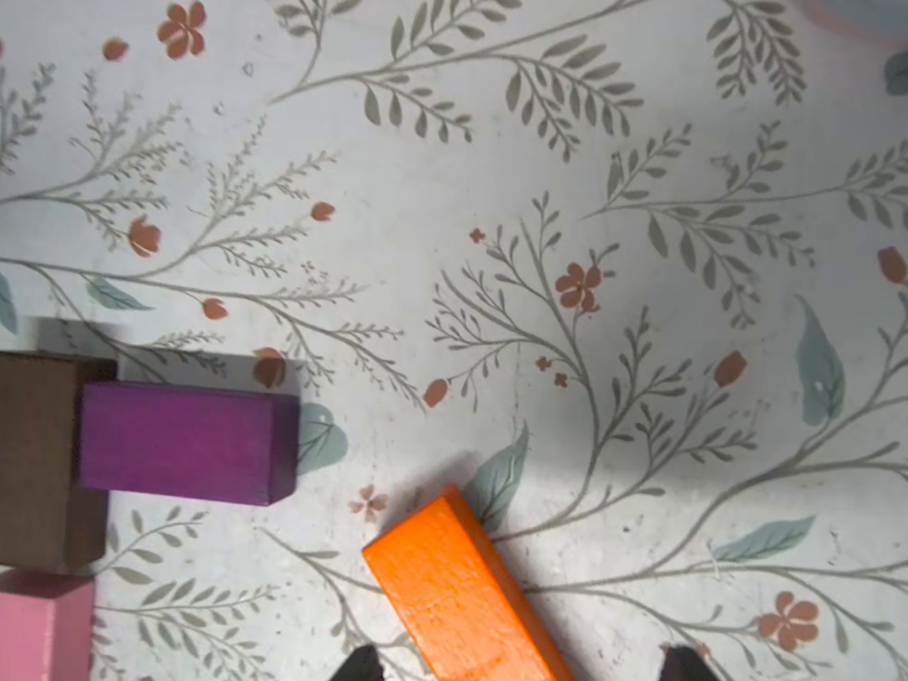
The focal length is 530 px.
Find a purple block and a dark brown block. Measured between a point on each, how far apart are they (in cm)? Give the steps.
Purple block: at (165, 440), depth ≈ 15.2 cm
Dark brown block: at (39, 516), depth ≈ 15.7 cm
Gap across the image ≈ 4.6 cm
Depth gap = 15.7 - 15.2 = 0.5 cm
Distance = √(gap across the image² + depth gap²) = √(4.6² + 0.5²) = 4.6 cm
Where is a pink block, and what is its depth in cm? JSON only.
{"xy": [28, 648], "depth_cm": 15.7}
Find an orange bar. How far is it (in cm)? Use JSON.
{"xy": [485, 645], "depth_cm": 14.4}
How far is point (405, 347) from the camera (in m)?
0.16
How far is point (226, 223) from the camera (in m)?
0.16
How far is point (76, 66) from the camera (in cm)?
16.8
